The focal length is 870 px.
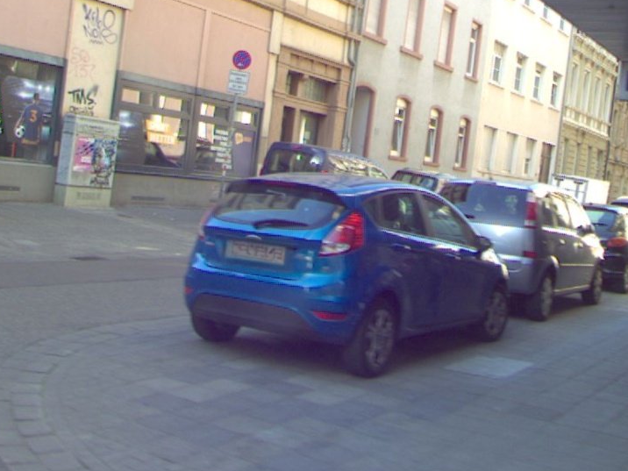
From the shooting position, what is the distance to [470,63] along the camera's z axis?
32.7m

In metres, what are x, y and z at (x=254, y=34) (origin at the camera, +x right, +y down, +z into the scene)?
(-1.42, -4.69, 20.68)

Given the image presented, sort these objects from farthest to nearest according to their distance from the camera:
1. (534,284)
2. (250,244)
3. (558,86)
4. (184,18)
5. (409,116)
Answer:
(558,86) → (409,116) → (184,18) → (534,284) → (250,244)

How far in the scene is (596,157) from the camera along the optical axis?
48.7 metres

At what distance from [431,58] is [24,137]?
16.9m

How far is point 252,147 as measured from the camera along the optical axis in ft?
69.9

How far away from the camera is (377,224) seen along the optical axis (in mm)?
6733

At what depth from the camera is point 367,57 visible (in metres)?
25.4

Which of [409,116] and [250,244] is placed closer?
[250,244]

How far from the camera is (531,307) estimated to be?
33.4 feet

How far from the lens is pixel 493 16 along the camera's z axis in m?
33.2

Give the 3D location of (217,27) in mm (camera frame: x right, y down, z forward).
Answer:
(-2197, -4558, 19477)

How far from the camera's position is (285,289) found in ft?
20.6

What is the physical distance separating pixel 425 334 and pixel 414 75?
71.7 ft

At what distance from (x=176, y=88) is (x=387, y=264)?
42.6ft

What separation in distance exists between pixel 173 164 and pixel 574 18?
1304cm

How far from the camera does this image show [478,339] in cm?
860

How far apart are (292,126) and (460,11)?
34.7 ft

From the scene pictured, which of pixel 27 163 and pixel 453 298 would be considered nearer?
pixel 453 298

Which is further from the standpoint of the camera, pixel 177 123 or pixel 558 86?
pixel 558 86

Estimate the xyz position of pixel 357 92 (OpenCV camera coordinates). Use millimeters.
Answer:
(1355, -4281, 26543)

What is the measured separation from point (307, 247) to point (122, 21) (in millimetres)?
12179

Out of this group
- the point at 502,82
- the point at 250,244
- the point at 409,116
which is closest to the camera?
the point at 250,244
